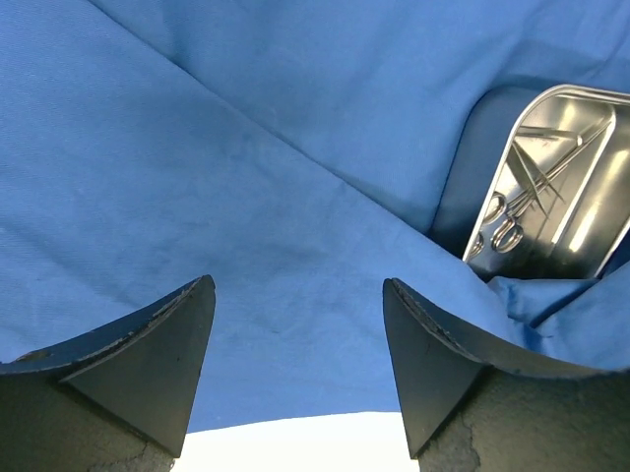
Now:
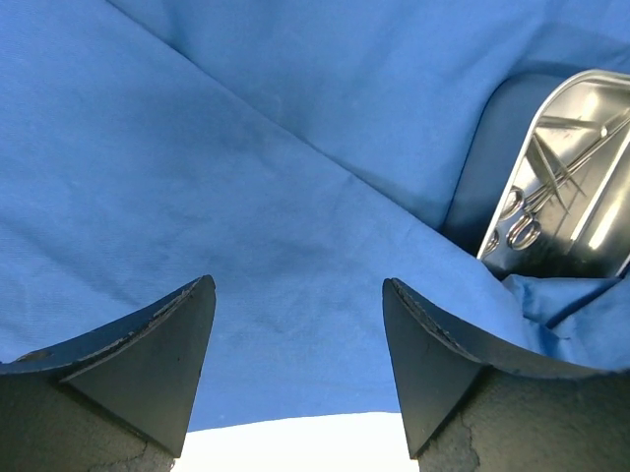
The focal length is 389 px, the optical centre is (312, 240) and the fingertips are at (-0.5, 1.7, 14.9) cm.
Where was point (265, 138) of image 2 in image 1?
[261, 148]
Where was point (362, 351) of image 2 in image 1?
[355, 350]
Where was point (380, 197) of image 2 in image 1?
[370, 203]
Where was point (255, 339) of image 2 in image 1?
[252, 340]
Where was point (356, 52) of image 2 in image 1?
[348, 67]
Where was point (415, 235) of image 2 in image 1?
[404, 239]
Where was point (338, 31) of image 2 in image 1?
[330, 48]
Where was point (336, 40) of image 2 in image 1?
[329, 56]
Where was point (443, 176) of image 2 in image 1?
[429, 183]
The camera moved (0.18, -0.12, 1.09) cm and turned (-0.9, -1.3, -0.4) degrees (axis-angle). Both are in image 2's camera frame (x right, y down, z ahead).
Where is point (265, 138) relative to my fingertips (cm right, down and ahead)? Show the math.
In image 1: (261, 148)
Lens distortion: small
Without the rotation = (261, 148) rotated by (0.9, 1.3, 0.4) degrees = (270, 141)
Parallax in x = 270 - 265 = 5 px, too small to triangulate
Depth: about 18.9 cm
Right of the camera = (x - centre x) * depth / focal length = (265 - 312) * 18.9 / 389 = -2.3 cm
Down from the camera = (y - centre y) * depth / focal length = (138 - 240) * 18.9 / 389 = -5.0 cm
From the fingertips = (right, down, depth) - fingertips = (-2.3, -5.0, 18.9) - (-0.5, 1.7, 14.9) = (-1.8, -6.7, 4.0) cm
Would closing now pinch that exact spot? no
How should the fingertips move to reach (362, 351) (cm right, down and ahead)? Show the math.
In image 1: (355, 350)
Lens distortion: small
Without the rotation = (355, 350) rotated by (0.9, 1.3, 0.4) degrees = (363, 344)
Parallax in y = 344 - 351 = -7 px, too small to triangulate
Depth: about 26.2 cm
Right of the camera = (x - centre x) * depth / focal length = (362 - 312) * 26.2 / 389 = 3.4 cm
Down from the camera = (y - centre y) * depth / focal length = (351 - 240) * 26.2 / 389 = 7.5 cm
From the fingertips = (right, down, depth) - fingertips = (3.4, 7.5, 26.2) - (-0.5, 1.7, 14.9) = (3.9, 5.8, 11.3) cm
Would closing now pinch that exact spot? no
